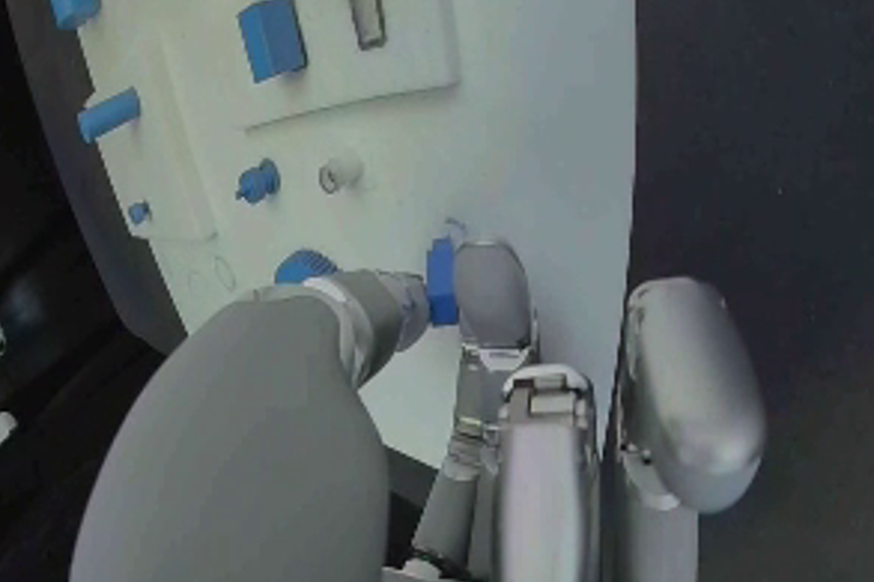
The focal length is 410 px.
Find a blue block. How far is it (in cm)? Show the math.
Location: (272, 40)
Edges: (263, 1), (281, 73)
Apparent span = √((281 - 263)² + (73 - 1)²) = 74 px
True span ≈ 2.2 cm
Depth = focal length · true span / apparent span = 410 · 2.2 / 74 = 12.2 cm
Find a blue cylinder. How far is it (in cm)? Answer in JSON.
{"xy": [108, 114], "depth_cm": 19.2}
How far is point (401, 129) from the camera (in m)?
0.137
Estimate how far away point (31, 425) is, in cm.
88.8
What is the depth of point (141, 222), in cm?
26.9
